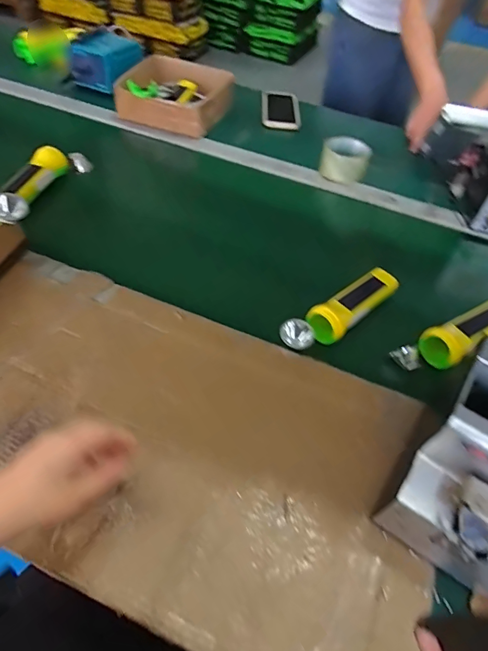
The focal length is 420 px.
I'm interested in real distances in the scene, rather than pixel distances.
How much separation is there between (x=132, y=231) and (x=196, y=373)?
0.469m

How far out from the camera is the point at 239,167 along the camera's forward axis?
878 millimetres

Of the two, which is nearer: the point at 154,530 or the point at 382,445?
the point at 154,530

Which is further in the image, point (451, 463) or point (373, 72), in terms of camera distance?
point (373, 72)

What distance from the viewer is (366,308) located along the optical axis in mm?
590

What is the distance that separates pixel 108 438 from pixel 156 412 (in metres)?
0.165

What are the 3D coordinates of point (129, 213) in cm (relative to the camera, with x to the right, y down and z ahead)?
(-24.0, -23.4, 86.8)

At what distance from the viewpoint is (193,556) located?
403 mm

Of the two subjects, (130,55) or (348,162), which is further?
(130,55)

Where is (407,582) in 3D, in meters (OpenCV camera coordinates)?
(0.159, 0.249, 0.402)

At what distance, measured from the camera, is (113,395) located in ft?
1.717

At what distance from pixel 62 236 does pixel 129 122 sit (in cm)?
27.8

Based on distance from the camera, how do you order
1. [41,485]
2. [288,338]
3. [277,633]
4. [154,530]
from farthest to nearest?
[288,338] → [154,530] → [277,633] → [41,485]

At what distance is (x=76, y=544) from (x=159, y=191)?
67.7 cm

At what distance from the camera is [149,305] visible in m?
0.590

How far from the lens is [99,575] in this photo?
1.285 feet

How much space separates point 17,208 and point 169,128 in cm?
42.8

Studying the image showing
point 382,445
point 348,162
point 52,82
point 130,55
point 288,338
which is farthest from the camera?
point 52,82

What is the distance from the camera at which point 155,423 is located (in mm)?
535

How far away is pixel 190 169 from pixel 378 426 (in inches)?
25.31

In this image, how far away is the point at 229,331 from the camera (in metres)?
0.573

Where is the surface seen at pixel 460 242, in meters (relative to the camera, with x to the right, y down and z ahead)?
(0.420, -0.161, 0.804)

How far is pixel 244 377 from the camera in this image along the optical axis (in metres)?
0.562
